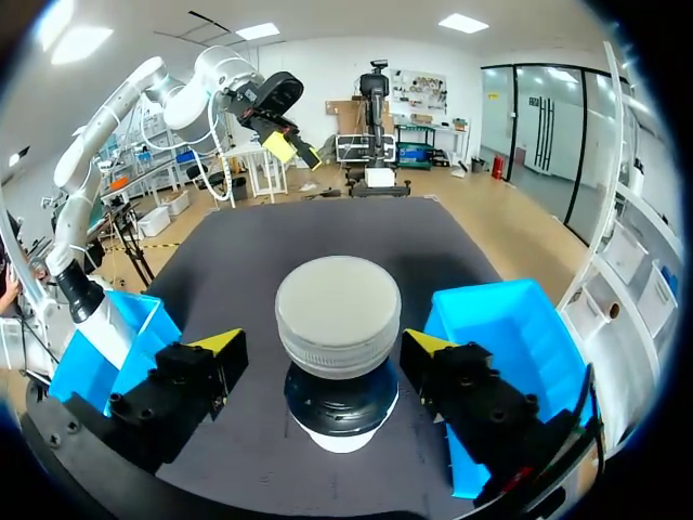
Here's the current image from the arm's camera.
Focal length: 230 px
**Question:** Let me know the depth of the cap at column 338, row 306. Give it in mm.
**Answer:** About 67mm

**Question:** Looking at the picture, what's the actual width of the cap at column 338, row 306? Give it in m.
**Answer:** About 0.037m

